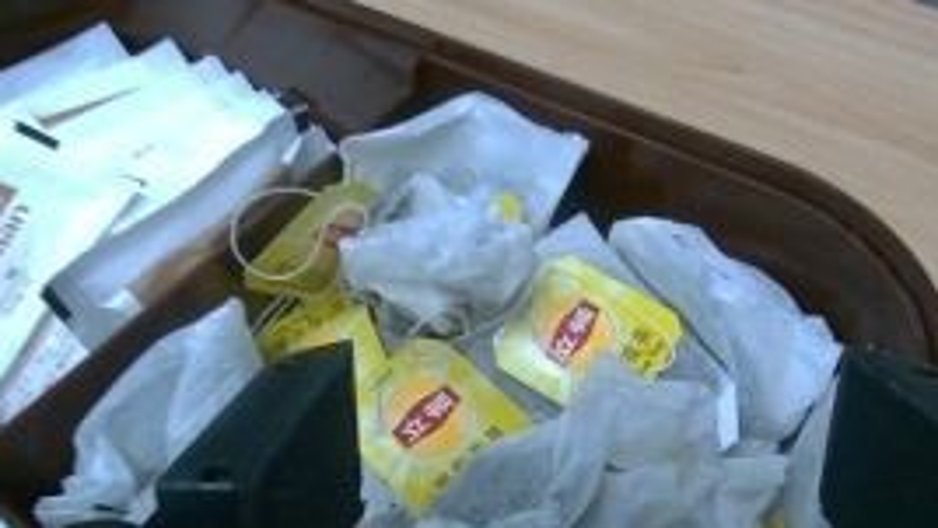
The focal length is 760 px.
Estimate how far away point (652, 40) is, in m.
0.278
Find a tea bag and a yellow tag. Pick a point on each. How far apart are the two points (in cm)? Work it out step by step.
Tea bag: at (778, 351), depth: about 14.1 cm
Yellow tag: at (586, 319), depth: about 15.1 cm
Gap across the image: about 3.5 cm
Depth gap = 15.1 - 14.1 = 1.0 cm
Total distance = sqrt(gap across the image^2 + depth gap^2) = sqrt(3.5^2 + 1.0^2) = 3.6 cm
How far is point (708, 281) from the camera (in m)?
0.148
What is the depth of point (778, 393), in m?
0.142
